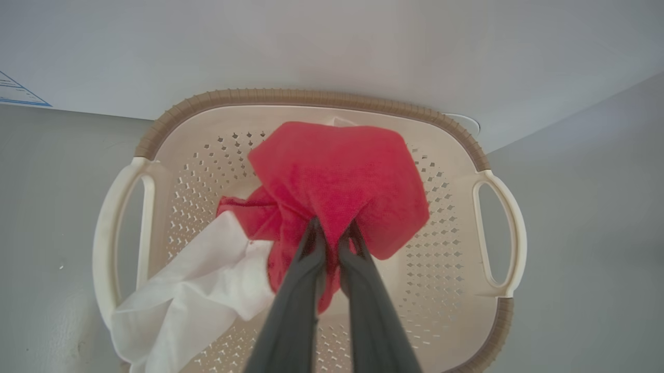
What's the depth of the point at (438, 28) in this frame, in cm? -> 17.0 cm.
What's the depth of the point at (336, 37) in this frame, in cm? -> 17.9 cm.
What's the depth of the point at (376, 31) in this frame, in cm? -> 17.4 cm.
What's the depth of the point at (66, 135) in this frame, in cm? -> 27.8 cm.
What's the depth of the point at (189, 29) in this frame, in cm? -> 17.2 cm.
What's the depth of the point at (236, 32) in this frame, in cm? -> 17.5 cm.
